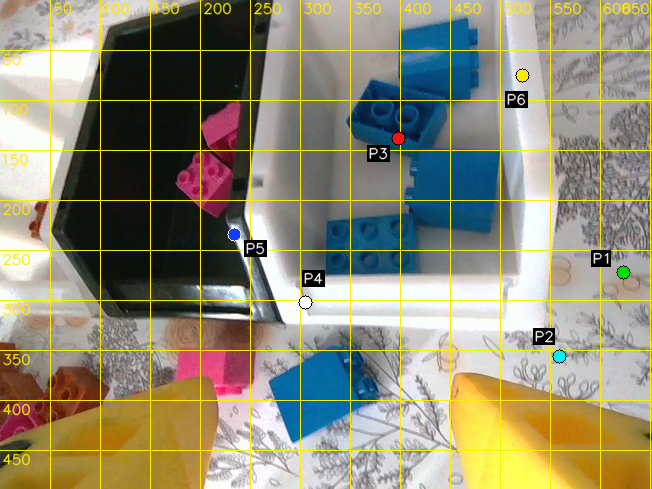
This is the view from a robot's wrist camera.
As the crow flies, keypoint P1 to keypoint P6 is 10.9 centimeters.
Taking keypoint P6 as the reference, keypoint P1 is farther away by 3.7 centimeters.
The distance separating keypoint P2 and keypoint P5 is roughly 16.2 centimeters.
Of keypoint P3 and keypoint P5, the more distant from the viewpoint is keypoint P3.
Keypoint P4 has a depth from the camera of 19.2 centimeters.
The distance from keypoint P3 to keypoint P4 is 10.4 centimeters.
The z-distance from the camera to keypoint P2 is 18.6 centimeters.
